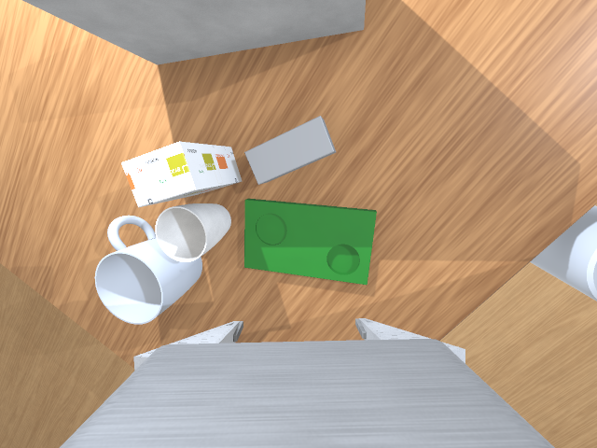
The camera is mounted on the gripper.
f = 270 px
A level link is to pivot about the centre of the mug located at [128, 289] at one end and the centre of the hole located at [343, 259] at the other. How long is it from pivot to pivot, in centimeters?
Roughly 22.0 centimeters.
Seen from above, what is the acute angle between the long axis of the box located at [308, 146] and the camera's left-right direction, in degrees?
Roughly 23°.
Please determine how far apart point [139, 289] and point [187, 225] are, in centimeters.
Roughly 10.8 centimeters.
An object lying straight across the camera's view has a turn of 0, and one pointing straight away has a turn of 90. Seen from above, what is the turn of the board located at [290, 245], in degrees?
Roughly 3°.
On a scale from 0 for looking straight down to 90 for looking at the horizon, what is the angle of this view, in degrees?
Roughly 18°.
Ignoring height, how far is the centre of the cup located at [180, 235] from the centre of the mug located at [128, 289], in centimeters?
Roughly 8.6 centimeters.
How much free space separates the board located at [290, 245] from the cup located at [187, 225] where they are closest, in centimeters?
Roughly 1.9 centimeters.
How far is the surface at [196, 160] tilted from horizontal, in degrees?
Roughly 90°.
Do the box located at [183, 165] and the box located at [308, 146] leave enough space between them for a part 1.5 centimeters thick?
Yes.
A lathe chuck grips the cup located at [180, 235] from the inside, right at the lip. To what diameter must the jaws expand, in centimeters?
Roughly 5.4 centimeters.
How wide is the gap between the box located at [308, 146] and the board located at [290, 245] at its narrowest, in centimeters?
Roughly 2.0 centimeters.
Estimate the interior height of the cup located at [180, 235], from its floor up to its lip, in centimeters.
Roughly 6.8 centimeters.
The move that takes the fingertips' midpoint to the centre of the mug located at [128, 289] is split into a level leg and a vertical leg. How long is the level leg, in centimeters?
Roughly 20.0 centimeters.
